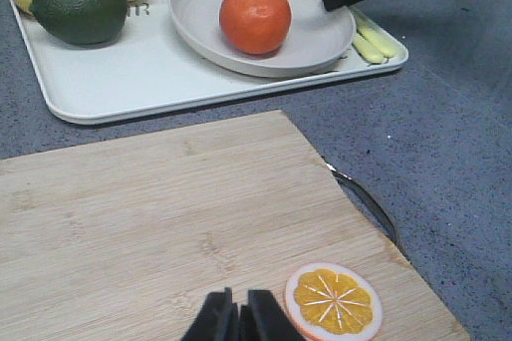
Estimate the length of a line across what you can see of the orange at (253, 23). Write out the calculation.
True size ≈ 6.8 cm
Opposite edges: (220, 23), (290, 23)
Size in pixels = 290 − 220 = 70 px
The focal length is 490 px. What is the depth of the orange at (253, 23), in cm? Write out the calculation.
Distance = focal length × true size ÷ size in pixels = 490 × 6.8 ÷ 70 = 47.6 cm
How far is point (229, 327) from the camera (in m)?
0.105
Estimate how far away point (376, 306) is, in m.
0.294
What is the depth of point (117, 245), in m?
0.308
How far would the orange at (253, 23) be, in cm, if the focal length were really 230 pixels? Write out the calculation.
Distance = focal length × true size ÷ size in pixels = 230 × 6.8 ÷ 70 = 22.3 cm
